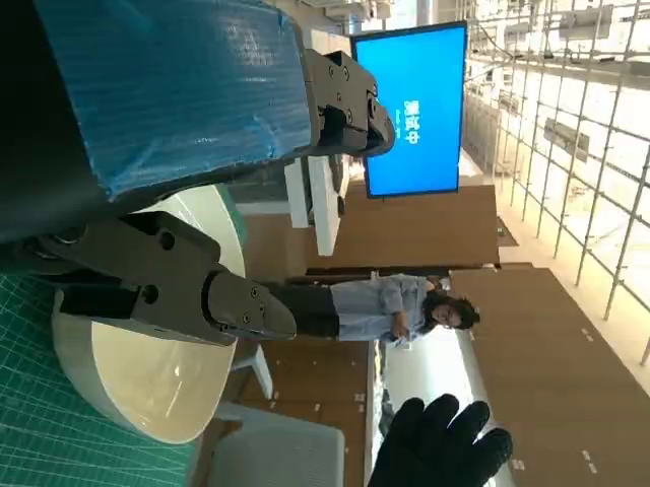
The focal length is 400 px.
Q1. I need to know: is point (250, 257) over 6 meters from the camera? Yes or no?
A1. no

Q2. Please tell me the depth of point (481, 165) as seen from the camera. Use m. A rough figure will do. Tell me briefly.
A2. About 4.9 meters from the camera.

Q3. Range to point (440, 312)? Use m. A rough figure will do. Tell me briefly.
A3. I'd estimate 2.2 meters.

